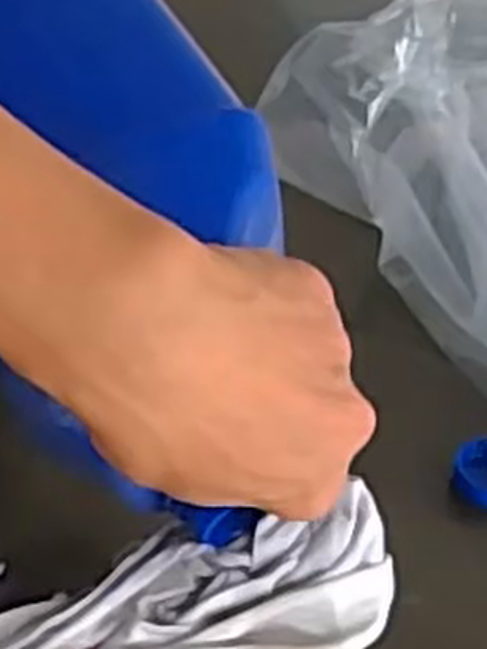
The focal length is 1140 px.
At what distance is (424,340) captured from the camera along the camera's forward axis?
0.841 meters

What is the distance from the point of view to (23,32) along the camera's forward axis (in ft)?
1.396

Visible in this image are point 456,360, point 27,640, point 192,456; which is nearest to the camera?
point 192,456

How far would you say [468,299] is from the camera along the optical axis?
809 millimetres

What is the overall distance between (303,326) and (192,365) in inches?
1.92

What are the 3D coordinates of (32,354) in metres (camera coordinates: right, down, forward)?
(-0.053, 0.007, 0.295)

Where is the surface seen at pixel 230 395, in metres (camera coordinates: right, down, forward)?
(-0.003, 0.019, 0.314)

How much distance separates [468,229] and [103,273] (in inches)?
24.54

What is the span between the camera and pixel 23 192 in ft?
0.938

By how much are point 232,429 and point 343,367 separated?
0.052 m

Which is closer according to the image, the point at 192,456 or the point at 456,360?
the point at 192,456

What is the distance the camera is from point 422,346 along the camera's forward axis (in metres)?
0.842

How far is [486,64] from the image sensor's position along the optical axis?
1.031 metres

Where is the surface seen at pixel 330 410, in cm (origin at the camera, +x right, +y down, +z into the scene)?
(2.6, 2.5, 34.5)

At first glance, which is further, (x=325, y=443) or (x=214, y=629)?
(x=214, y=629)

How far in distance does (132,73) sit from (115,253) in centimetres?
14.5

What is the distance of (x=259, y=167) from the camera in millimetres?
397

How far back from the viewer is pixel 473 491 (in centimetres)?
72.2

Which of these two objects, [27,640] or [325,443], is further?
[27,640]

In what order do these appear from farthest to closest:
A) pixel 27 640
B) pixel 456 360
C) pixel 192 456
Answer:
1. pixel 456 360
2. pixel 27 640
3. pixel 192 456

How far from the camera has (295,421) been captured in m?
0.331

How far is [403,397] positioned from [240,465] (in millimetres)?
499

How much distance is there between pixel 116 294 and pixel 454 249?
1.940 feet
